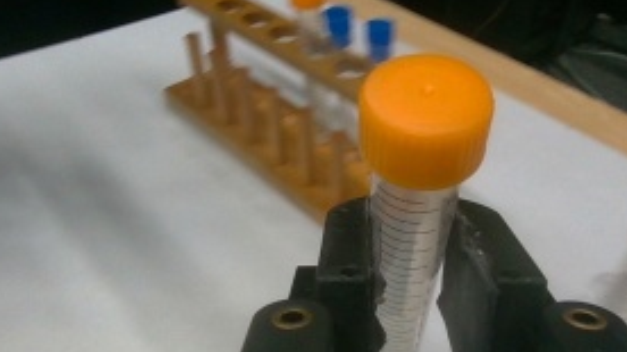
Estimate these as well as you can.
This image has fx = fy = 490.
The orange cap at (425, 101) measures 1.7 centimeters across.
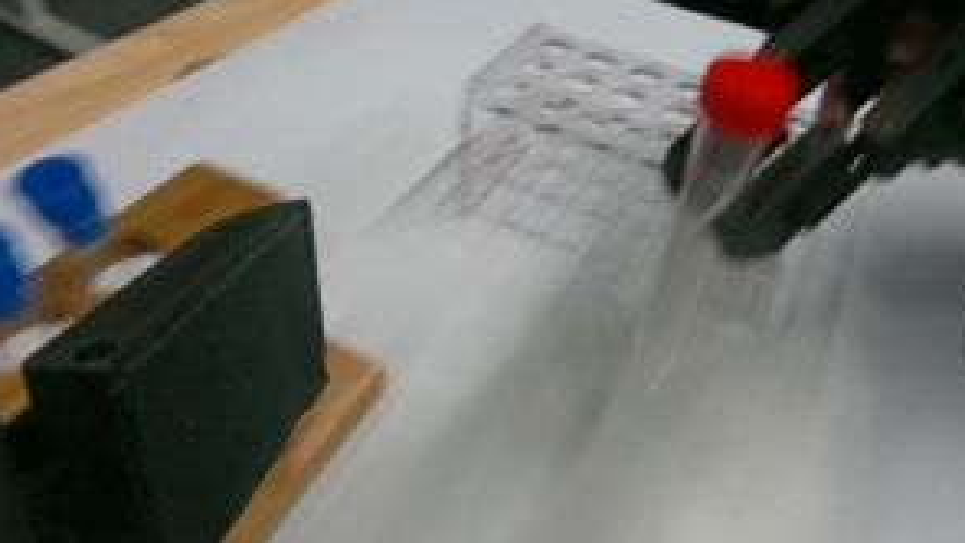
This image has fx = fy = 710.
The red cap measures 2.1 centimeters across.
